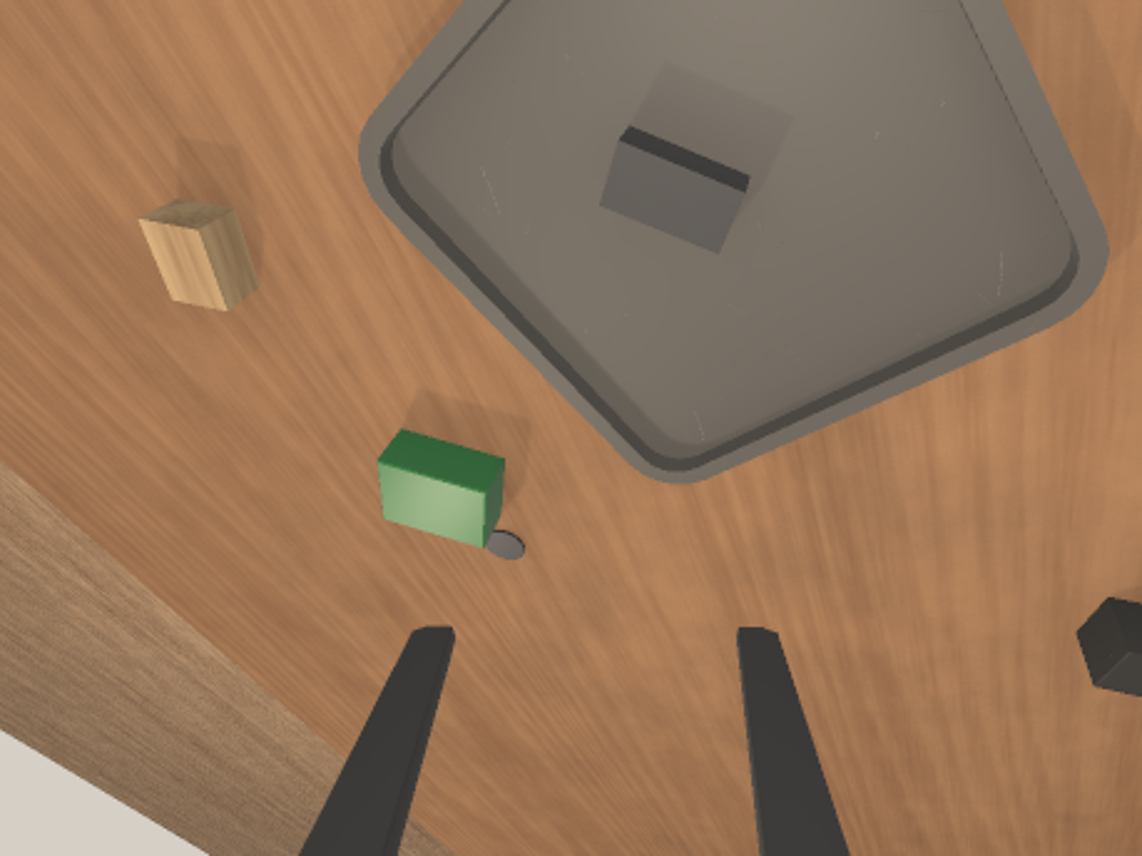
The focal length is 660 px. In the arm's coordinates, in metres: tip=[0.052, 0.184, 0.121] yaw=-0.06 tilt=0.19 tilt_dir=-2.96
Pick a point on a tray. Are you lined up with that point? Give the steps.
Tray: pixel (775, 58)
Where the gripper would land: (710, 250)
Offset right in the image: about 0.014 m
Offset up in the image: about 0.052 m
Image right, in the arm's axes = (cos(yaw), sin(yaw)) = (cos(-0.06), sin(-0.06)) = (0.998, -0.060)
Image up, in the arm's axes = (-sin(yaw), cos(yaw)) = (0.060, 0.998)
Move = offset right * image right + offset up * image up = 0.014 * (0.998, -0.060) + 0.052 * (0.060, 0.998) = (0.017, 0.051) m
New position = tip + move = (0.052, 0.184) + (0.017, 0.051) = (0.069, 0.235) m
Distance to move = sqrt(0.017^2 + 0.051^2) = 0.054 m
Lined up (within 0.02 m)? 0.054 >= 0.02, so no
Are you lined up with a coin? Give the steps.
Coin: pixel (506, 546)
Where the gripper would land: (710, 250)
Offset right in the image: about -0.106 m
Offset up in the image: about -0.188 m
Image right, in the arm's axes = (cos(yaw), sin(yaw)) = (cos(-0.06), sin(-0.06)) = (0.998, -0.060)
Image up, in the arm's axes = (-sin(yaw), cos(yaw)) = (0.060, 0.998)
Move = offset right * image right + offset up * image up = -0.106 * (0.998, -0.060) + (-0.188) * (0.060, 0.998) = (-0.117, -0.181) m
New position = tip + move = (0.052, 0.184) + (-0.117, -0.181) = (-0.065, 0.003) m
Distance to move = sqrt((-0.117)^2 + (-0.181)^2) = 0.216 m
Lined up (within 0.02 m)? 0.216 >= 0.02, so no
